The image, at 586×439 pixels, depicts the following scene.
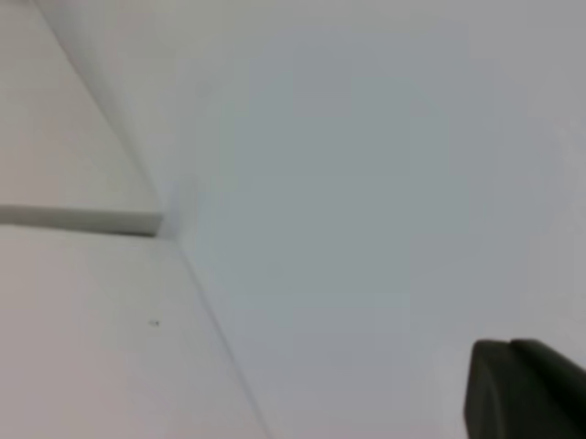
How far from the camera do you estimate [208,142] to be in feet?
2.022

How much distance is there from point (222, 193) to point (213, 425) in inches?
9.26

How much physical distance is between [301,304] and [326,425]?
102mm

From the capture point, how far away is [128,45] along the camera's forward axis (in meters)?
0.783

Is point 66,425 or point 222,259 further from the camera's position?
point 222,259

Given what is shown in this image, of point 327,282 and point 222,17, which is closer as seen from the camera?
point 327,282

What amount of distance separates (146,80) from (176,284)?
0.290 m

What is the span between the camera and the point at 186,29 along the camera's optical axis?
25.80 inches

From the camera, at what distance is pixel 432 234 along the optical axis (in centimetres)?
37.0

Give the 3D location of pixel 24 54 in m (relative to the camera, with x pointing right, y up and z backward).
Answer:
(-0.392, 0.275, -0.852)

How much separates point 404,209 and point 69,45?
76.4 cm

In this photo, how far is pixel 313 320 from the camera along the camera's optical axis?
0.473m

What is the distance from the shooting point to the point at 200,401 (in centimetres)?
52.7

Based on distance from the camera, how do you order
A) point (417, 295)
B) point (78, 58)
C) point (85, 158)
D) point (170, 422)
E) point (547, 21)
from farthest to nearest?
1. point (78, 58)
2. point (85, 158)
3. point (170, 422)
4. point (417, 295)
5. point (547, 21)

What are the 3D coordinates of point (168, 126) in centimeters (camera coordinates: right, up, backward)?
(-14.1, 13.5, -69.2)

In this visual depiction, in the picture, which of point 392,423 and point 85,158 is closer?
point 392,423

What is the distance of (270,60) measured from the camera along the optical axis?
0.528 metres

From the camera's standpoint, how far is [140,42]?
2.473 feet

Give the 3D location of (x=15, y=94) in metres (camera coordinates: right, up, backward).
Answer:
(-0.359, 0.190, -0.753)

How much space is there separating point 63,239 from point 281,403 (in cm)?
29.0

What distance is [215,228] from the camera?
1.991 ft

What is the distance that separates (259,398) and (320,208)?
0.649ft

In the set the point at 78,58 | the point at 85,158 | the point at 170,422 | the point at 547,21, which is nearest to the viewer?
the point at 547,21
